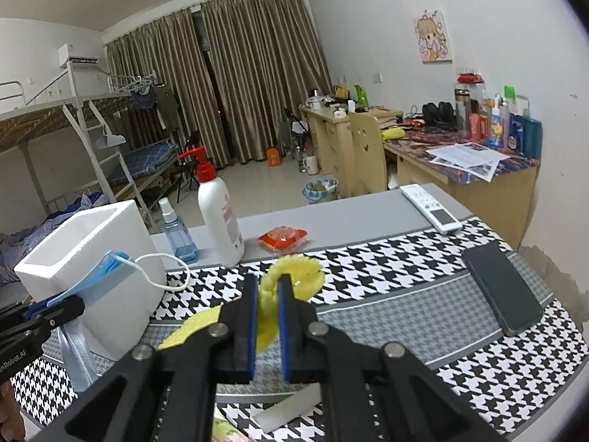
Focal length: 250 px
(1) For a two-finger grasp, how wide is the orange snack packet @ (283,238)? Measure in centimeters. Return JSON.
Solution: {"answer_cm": 6.8}
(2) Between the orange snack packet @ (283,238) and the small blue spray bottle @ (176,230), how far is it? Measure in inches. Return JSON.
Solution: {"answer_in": 7.3}
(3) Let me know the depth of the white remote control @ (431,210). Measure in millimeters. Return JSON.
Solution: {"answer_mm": 387}
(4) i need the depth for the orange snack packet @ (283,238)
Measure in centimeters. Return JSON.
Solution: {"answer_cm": 41.0}
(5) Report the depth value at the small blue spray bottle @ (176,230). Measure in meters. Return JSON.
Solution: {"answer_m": 0.419}
